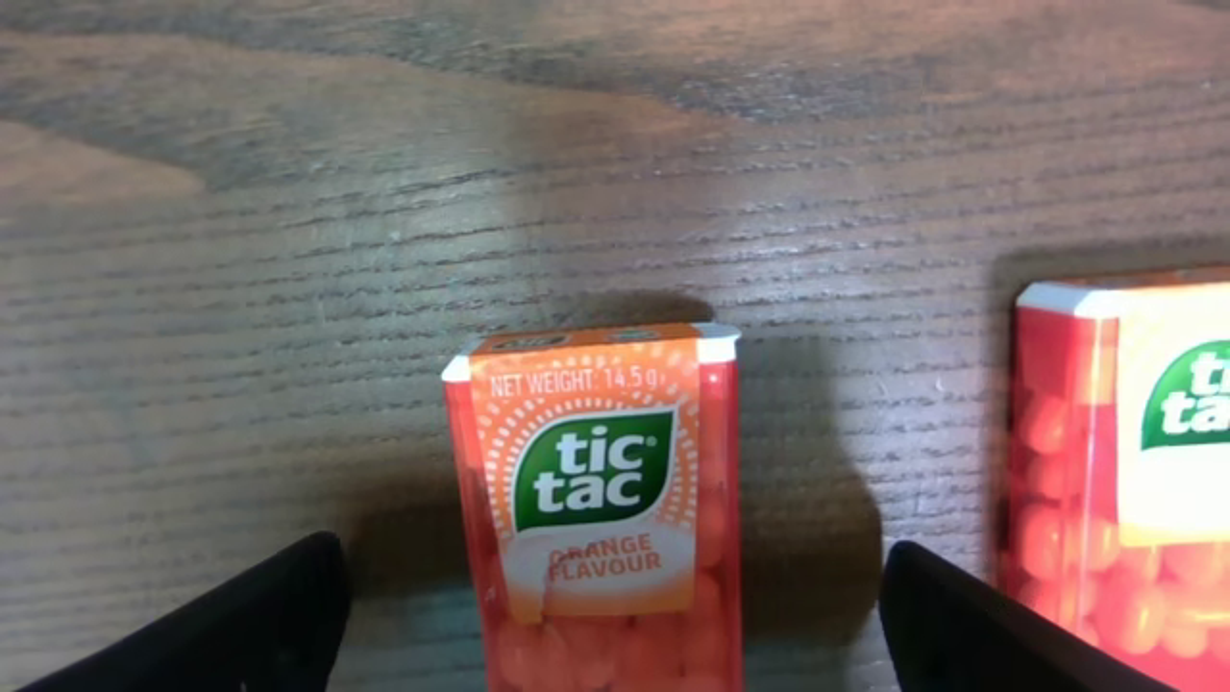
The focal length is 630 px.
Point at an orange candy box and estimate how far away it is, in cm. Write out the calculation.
Location: (596, 410)
Edges: (464, 511), (737, 507)
Size in pixels = sqrt((737 - 464)^2 + (511 - 507)^2) = 273 px
True size ≈ 3.6 cm
Distance = focal length * true size / size in pixels = 630 * 3.6 / 273 = 8.3 cm
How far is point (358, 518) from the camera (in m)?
0.094
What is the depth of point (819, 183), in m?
0.087
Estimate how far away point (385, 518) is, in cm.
9.4
